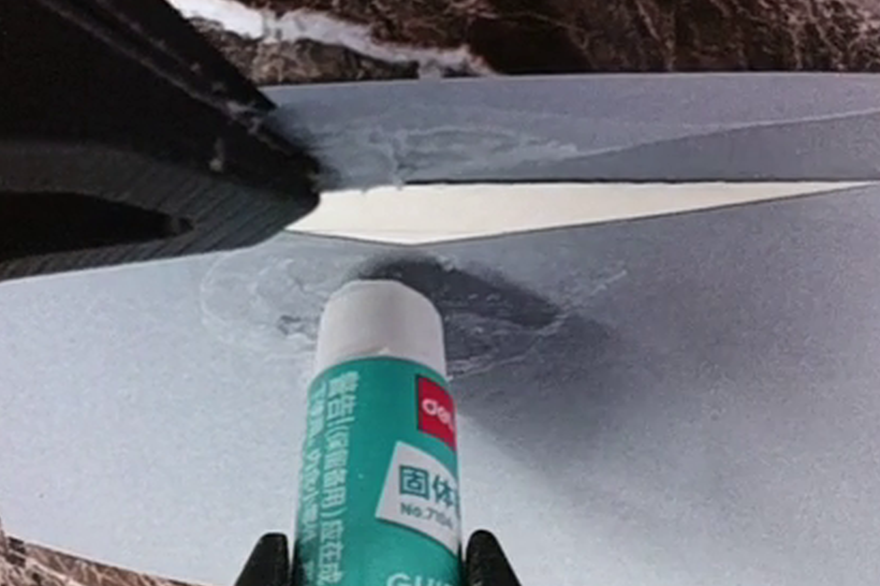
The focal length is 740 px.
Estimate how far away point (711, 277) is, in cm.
11.7
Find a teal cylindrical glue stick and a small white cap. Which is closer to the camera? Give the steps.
Teal cylindrical glue stick: at (380, 576), depth ≈ 7.8 cm
Small white cap: at (372, 318), depth ≈ 11.3 cm
Depths: 7.8 < 11.3
Closer to the camera: teal cylindrical glue stick
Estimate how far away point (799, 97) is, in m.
0.11
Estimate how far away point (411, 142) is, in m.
0.12
